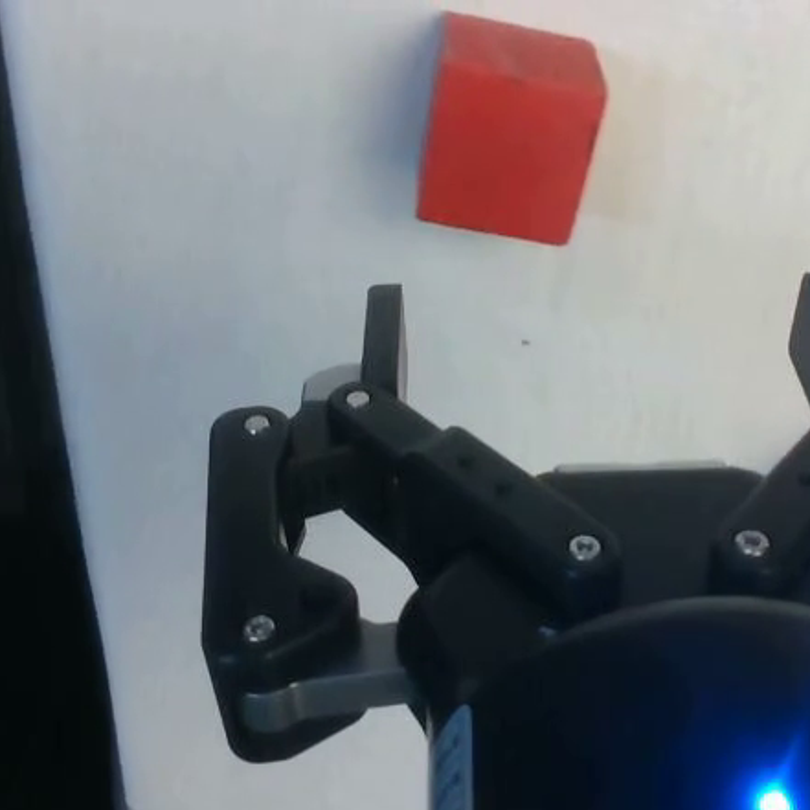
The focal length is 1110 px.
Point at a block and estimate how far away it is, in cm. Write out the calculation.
Position in the image: (518, 105)
Edge pixels: (430, 115), (595, 145)
Size in pixels = √((595 − 430)² + (145 − 115)²) = 168 px
True size ≈ 4.9 cm
Distance from the camera = focal length × true size ÷ size in pixels = 1110 × 4.9 ÷ 168 = 32.4 cm
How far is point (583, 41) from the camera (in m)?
0.359
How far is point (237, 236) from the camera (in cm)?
40.3
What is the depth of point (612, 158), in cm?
38.5
